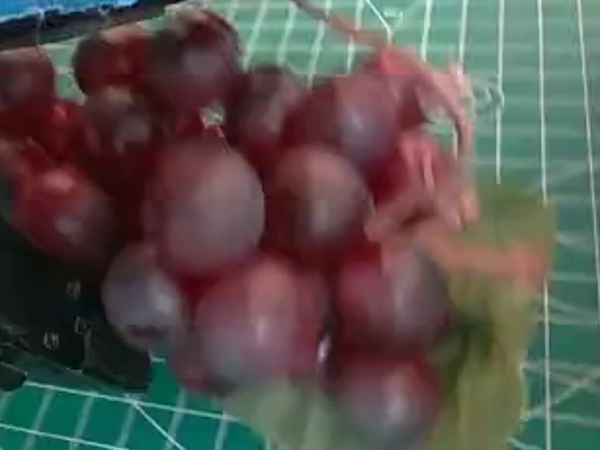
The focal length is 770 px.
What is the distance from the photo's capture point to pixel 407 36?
216 millimetres

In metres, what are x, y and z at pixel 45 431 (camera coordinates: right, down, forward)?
(-0.052, 0.042, 0.155)

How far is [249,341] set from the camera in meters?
0.109

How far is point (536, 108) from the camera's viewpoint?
0.192 m

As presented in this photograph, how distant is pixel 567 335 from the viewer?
0.508ft

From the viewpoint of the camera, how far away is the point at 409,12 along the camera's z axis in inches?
8.78

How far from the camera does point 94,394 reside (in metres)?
0.159

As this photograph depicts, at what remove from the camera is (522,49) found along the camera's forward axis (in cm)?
20.6

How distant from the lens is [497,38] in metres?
0.210

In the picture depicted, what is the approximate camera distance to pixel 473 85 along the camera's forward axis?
0.201 metres
